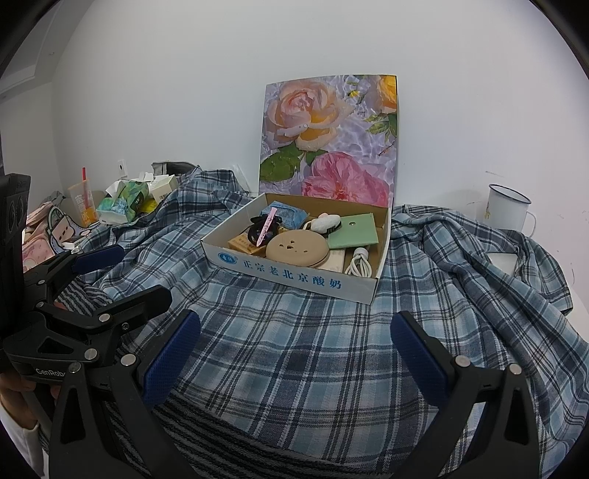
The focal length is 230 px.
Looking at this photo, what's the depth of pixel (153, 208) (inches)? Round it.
Pixel (153, 208) sits about 20 in away.

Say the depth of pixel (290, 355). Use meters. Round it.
I'd say 0.19 m.

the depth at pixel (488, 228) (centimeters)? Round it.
Pixel (488, 228) sits about 30 cm away.

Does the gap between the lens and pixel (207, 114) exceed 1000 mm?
No

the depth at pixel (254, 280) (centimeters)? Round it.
Depth: 29 cm.

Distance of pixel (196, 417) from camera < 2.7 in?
No

